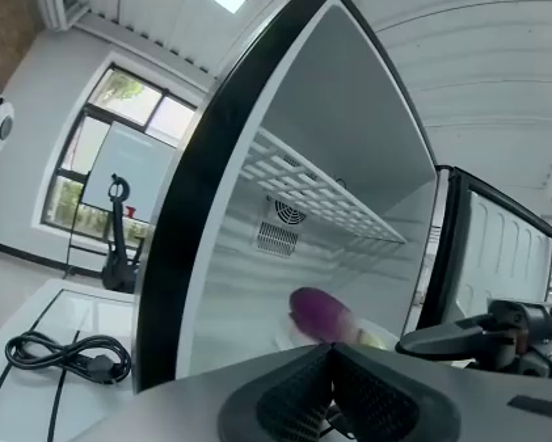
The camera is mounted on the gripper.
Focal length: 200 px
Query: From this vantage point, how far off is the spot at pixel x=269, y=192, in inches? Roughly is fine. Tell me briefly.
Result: Along the camera's viewing axis, the spot at pixel x=269, y=192 is 13 inches out.
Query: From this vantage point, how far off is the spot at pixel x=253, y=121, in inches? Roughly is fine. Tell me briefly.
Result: Along the camera's viewing axis, the spot at pixel x=253, y=121 is 4 inches out.
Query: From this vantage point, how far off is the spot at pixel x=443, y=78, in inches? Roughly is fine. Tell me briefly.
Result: Along the camera's viewing axis, the spot at pixel x=443, y=78 is 50 inches out.
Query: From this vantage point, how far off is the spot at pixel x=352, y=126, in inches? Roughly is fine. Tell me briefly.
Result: Along the camera's viewing axis, the spot at pixel x=352, y=126 is 12 inches out.
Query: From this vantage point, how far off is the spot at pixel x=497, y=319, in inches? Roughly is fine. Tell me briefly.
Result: Along the camera's viewing axis, the spot at pixel x=497, y=319 is 4 inches out.
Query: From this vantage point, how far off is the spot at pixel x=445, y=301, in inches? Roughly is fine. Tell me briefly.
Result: Along the camera's viewing axis, the spot at pixel x=445, y=301 is 10 inches out.
